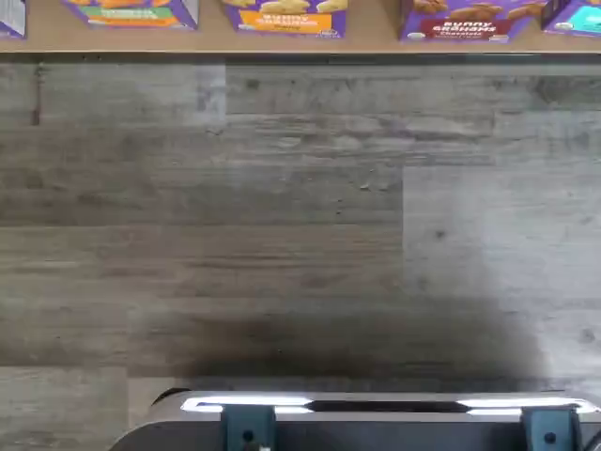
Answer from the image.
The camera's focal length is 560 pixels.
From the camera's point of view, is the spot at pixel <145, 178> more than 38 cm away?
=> yes
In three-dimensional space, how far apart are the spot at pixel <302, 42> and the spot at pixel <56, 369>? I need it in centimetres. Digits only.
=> 56.8
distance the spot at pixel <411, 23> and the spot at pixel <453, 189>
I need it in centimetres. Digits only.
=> 24.1
